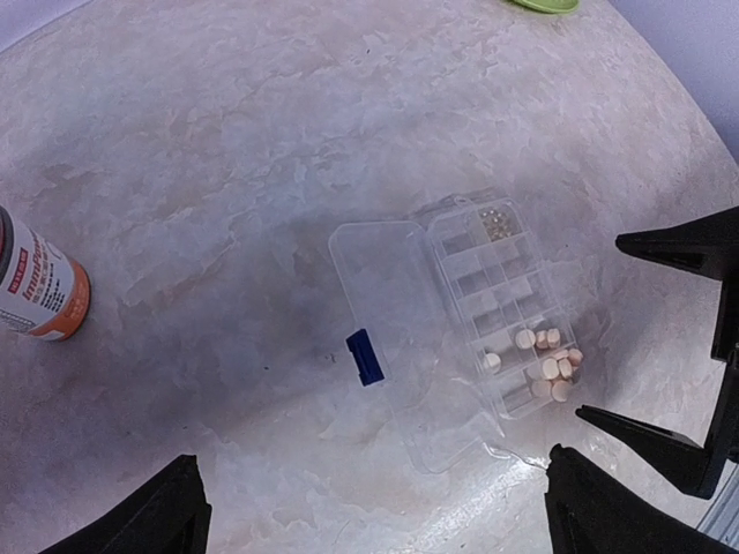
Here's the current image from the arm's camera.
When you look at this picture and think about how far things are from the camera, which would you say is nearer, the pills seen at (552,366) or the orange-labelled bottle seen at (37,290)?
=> That would be the orange-labelled bottle.
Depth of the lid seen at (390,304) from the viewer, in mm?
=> I'd say 235 millimeters.
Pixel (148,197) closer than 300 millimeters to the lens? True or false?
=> True.
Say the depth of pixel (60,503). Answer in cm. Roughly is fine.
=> Its depth is about 17 centimeters.
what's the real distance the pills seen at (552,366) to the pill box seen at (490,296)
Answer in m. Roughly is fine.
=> Approximately 0.06 meters.
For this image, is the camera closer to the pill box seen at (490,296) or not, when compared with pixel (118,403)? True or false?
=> False.
